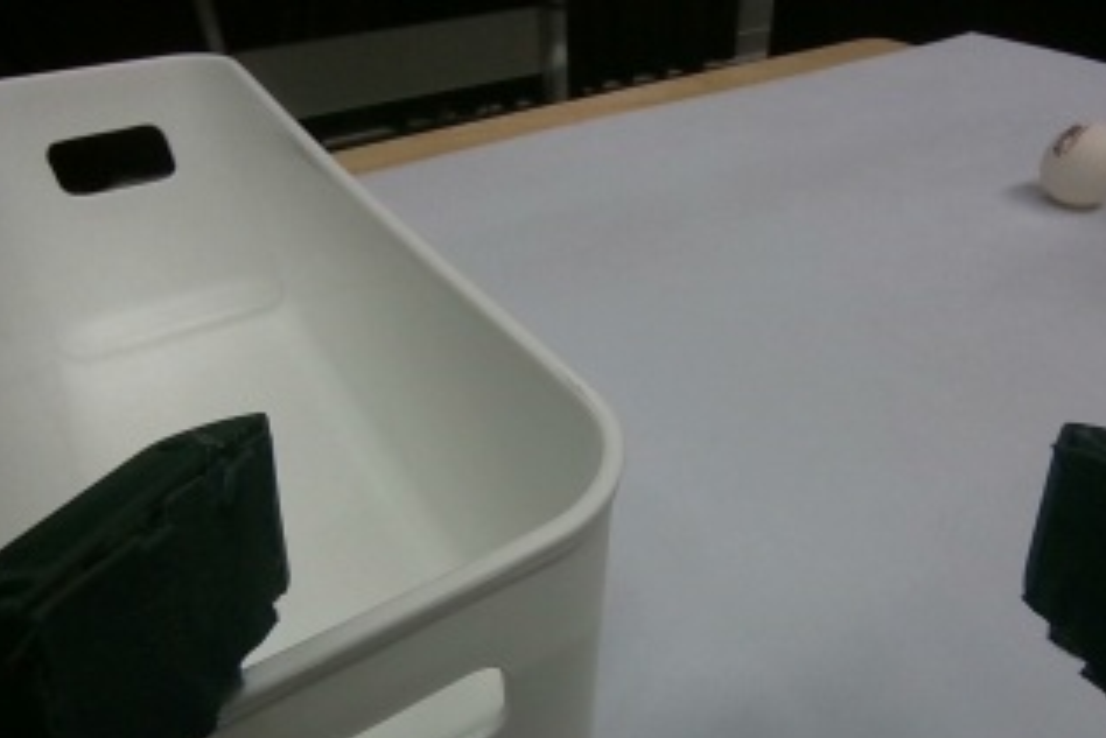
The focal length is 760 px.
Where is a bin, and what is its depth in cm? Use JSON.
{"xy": [421, 372], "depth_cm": 18.1}
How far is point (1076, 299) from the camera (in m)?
0.319
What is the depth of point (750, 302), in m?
0.321
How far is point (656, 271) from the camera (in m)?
0.344
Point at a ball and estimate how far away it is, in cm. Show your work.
Location: (1086, 166)
Opposite edges: (1086, 124), (1086, 208)
Span in pixels = 208 - 124 = 84 px
Physical span ≈ 4.0 cm
Distance from the camera = focal length * physical span / span in pixels = 760 * 4.0 / 84 = 36.2 cm
